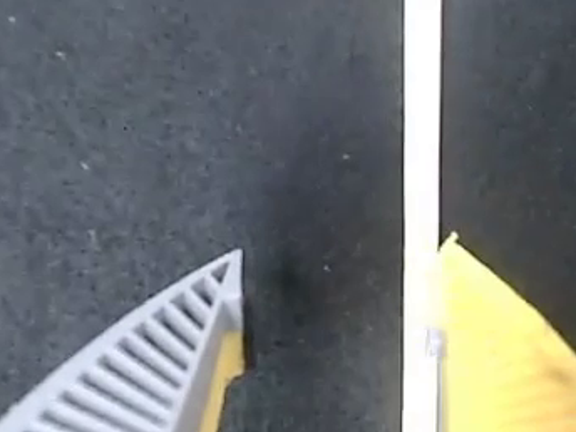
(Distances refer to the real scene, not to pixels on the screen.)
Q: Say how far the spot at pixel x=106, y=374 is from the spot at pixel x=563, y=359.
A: 59 mm.
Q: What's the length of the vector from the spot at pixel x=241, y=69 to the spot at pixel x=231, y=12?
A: 10 mm.
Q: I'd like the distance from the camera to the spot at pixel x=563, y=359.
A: 100 mm.
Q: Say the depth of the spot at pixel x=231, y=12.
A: 125 mm.
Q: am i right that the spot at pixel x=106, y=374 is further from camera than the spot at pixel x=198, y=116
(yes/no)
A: No.
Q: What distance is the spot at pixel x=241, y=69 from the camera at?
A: 127 mm.
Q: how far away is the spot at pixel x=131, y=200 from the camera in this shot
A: 132 mm.
